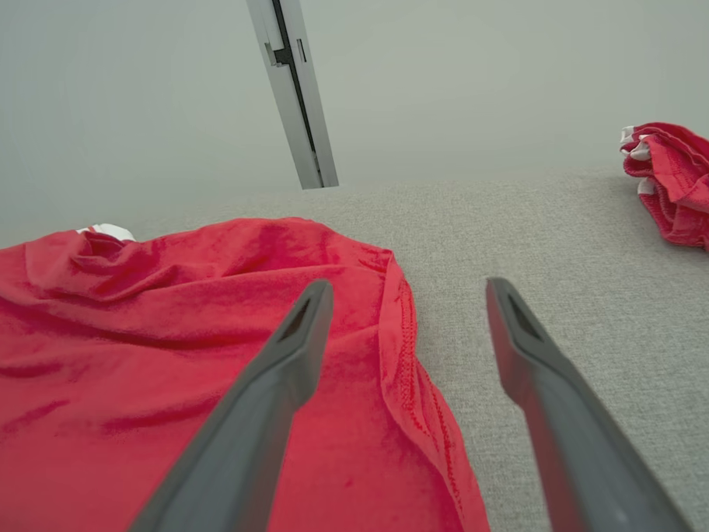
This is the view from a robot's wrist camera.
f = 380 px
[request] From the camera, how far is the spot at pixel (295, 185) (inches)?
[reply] About 31.2 in.
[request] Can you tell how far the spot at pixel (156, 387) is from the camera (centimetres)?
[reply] About 21.2 cm.
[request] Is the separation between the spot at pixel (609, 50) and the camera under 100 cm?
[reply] Yes.
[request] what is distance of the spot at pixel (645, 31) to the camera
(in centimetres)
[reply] About 55.7 cm.
